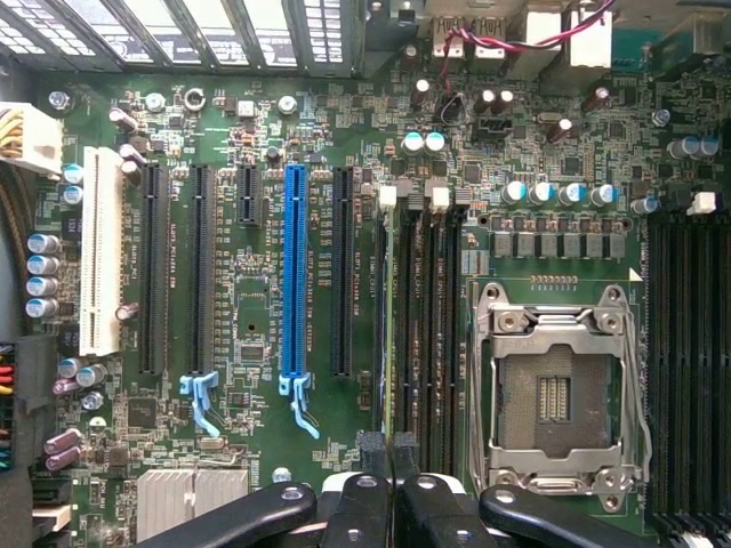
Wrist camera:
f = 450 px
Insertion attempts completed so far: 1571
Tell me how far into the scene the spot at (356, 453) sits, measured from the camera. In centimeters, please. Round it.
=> 20 cm
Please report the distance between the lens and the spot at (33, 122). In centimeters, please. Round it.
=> 18 cm
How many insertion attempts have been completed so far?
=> 1571 attempts
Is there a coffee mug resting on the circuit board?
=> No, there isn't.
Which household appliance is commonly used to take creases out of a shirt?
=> An iron
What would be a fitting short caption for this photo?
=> A black gripper reaches over a green computer motherboard.
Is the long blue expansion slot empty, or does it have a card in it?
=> The blue expansion slot is empty.
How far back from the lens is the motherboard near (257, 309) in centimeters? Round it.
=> 20 cm
